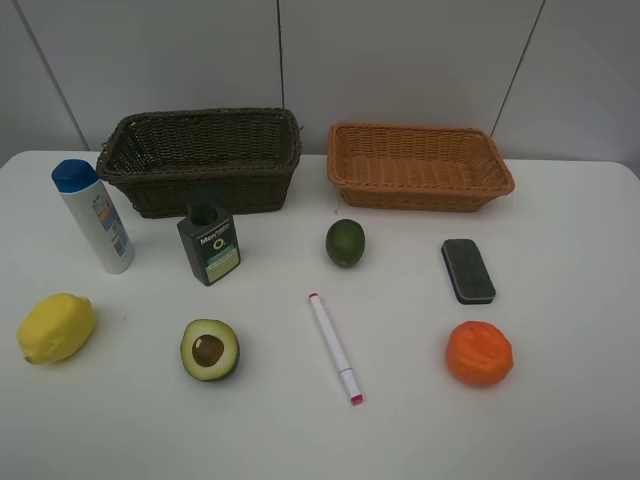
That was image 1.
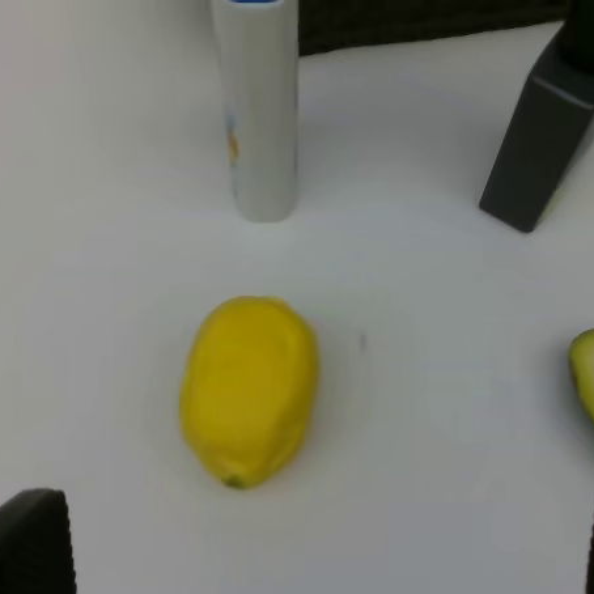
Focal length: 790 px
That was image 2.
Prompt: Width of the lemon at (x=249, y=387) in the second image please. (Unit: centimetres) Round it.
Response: 5

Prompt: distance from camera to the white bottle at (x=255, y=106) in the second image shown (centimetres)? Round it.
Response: 34

